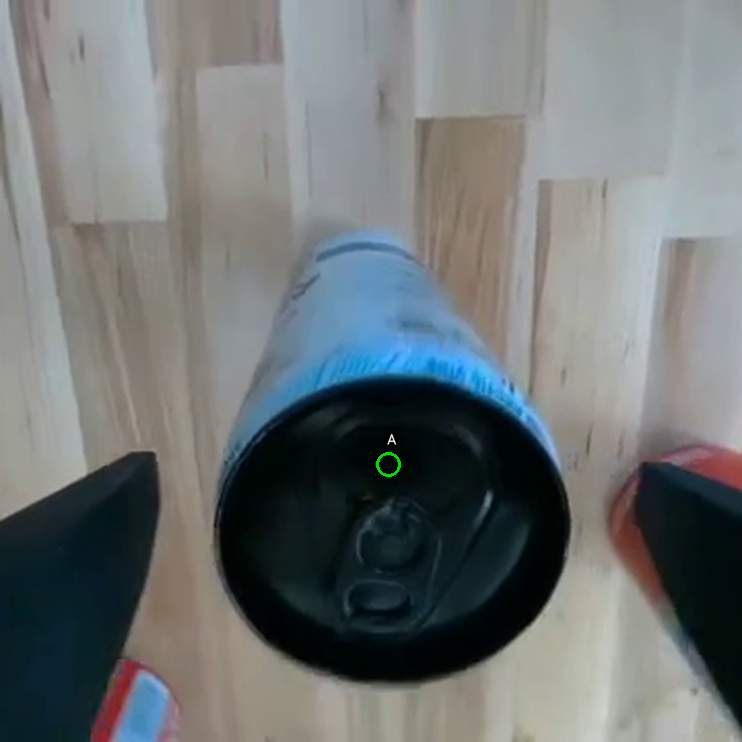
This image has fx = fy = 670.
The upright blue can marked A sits 1 cm from the gripper's fingertips.
